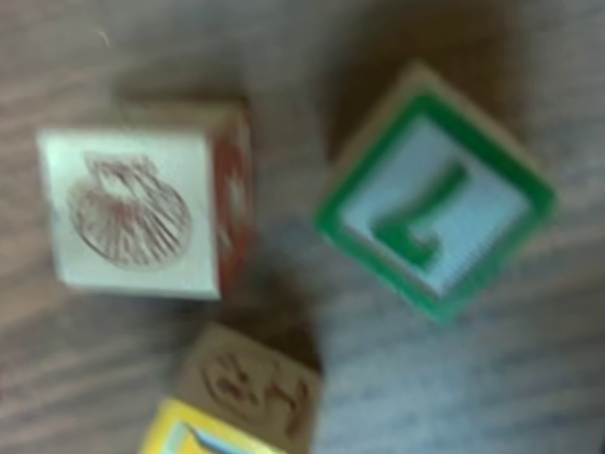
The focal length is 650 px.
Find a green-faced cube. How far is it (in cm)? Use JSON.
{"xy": [441, 197], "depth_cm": 10.4}
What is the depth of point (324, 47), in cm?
13.0
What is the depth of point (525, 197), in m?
0.102
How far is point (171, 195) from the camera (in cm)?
11.2
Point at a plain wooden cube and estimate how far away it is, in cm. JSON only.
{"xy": [145, 173], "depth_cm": 11.2}
